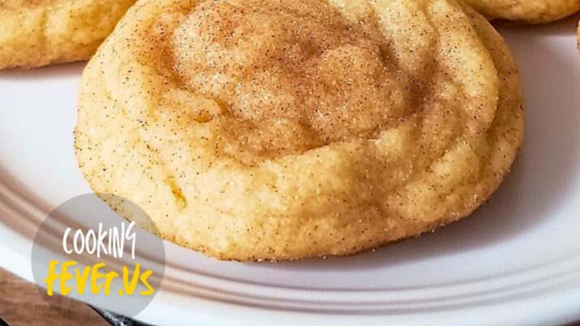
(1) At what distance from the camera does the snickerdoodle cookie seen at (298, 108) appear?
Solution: 249 millimeters
